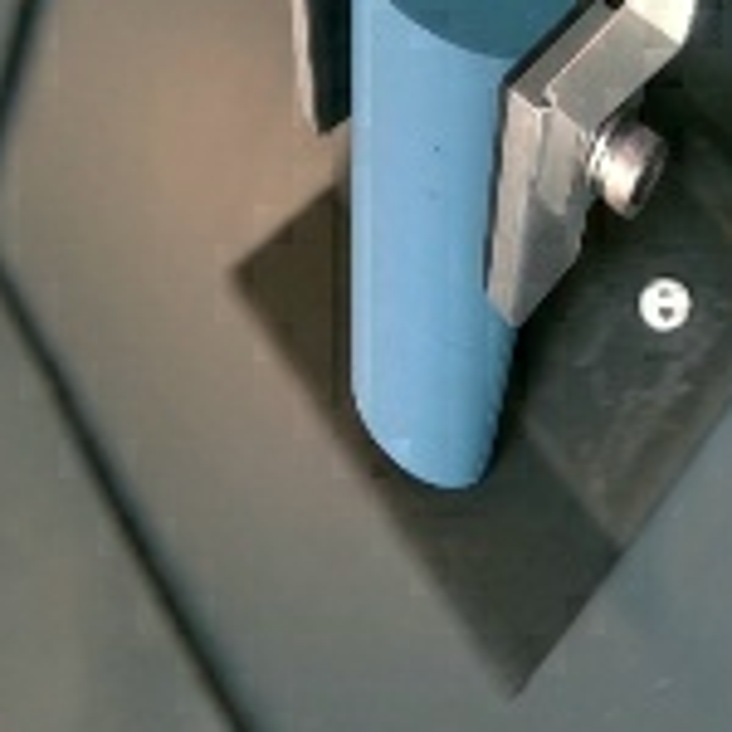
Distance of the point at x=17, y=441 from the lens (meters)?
0.333 m
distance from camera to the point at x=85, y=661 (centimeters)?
30.0 cm
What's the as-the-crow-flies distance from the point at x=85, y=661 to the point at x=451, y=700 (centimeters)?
14.8 cm
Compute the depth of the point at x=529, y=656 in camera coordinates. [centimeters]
18.7 cm
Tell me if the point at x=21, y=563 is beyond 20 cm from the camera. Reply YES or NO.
YES
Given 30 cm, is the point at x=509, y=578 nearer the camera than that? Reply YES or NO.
YES
